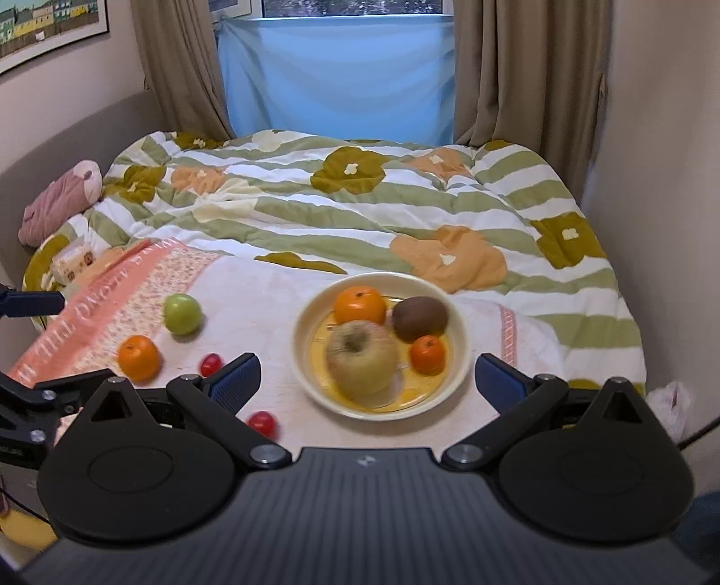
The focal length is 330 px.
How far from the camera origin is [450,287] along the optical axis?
0.708 meters

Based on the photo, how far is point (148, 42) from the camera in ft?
3.714

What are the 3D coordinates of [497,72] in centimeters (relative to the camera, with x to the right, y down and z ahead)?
(46.7, -72.3, 96.3)

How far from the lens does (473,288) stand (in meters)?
0.709

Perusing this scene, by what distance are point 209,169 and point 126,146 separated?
563mm

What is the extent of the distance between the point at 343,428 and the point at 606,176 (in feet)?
4.296

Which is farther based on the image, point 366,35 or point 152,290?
point 366,35

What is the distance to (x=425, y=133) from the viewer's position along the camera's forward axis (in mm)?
1451

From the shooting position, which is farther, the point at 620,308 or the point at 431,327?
the point at 620,308

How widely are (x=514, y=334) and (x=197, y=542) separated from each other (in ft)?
1.342

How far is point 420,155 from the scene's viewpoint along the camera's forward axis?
1.178 m

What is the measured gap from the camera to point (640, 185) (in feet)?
2.569

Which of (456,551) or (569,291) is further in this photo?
(569,291)

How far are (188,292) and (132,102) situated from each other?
1427 millimetres

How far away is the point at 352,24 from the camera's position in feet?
3.839

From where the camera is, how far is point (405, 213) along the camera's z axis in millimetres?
878

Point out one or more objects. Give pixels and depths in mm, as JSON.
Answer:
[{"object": "small orange", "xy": [429, 354], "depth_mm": 337}, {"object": "big orange", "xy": [359, 304], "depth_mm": 367}, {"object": "large yellowish apple", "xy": [361, 360], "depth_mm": 297}, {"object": "brown kiwi", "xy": [420, 317], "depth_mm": 368}]

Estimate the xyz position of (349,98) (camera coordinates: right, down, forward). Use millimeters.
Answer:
(-70, -820, 1400)
